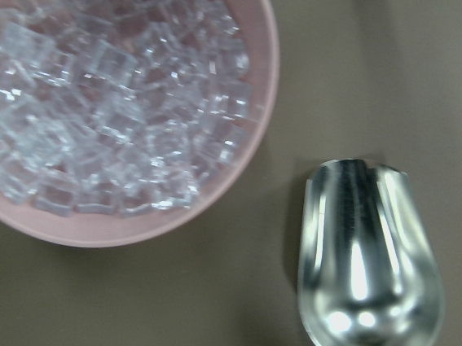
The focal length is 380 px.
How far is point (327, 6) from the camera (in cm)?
29.0
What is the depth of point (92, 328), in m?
0.315
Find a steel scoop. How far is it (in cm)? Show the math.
Pixel: (370, 293)
Edges: (299, 264), (436, 264)
Size in the image = 436 - 299 = 137 px
True size ≈ 9.8 cm
Depth = focal length × true size / size in the image = 380 × 9.8 / 137 = 27.2 cm
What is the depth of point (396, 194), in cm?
27.4
